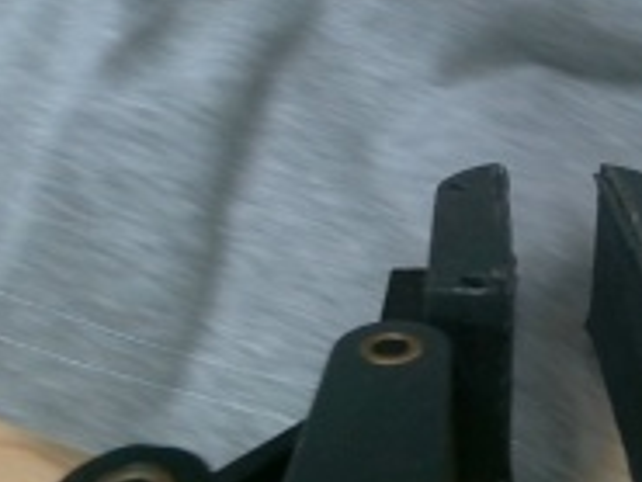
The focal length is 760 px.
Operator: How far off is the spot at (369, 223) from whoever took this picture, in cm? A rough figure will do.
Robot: The camera is 14 centimetres from the spot at (369, 223).
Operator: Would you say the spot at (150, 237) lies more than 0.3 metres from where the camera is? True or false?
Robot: False
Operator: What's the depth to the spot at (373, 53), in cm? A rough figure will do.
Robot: 16 centimetres or so.
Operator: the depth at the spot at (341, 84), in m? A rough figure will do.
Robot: About 0.16 metres from the camera.
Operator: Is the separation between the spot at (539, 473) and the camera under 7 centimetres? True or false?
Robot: False
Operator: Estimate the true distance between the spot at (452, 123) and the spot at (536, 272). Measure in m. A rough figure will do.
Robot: Roughly 0.04 metres in a straight line.
